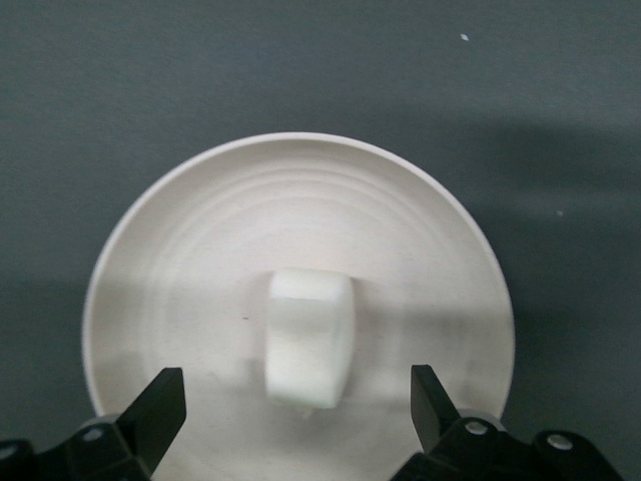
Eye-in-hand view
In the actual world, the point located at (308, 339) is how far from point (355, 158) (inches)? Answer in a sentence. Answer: Going straight from the point located at (308, 339) to point (355, 158) covers 3.6 in.
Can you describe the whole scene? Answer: A round off-white plate rests on a dark grey surface, seen from above, with a single pale, rounded block-shaped piece on it. Two black gripper fingers come in from the lower left and lower right. A few tiny light specks are scattered on the dark surface, and soft shadows fall across the scene.
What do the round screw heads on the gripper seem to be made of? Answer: They seem to be made of metal.
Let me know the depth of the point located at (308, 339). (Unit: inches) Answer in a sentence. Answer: The point located at (308, 339) has a depth from the camera of 7.8 in.
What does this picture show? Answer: A smooth white block-like item sits on a round, pale plate on a dark surface, with two black gripper fingers reaching in from the bottom corners.
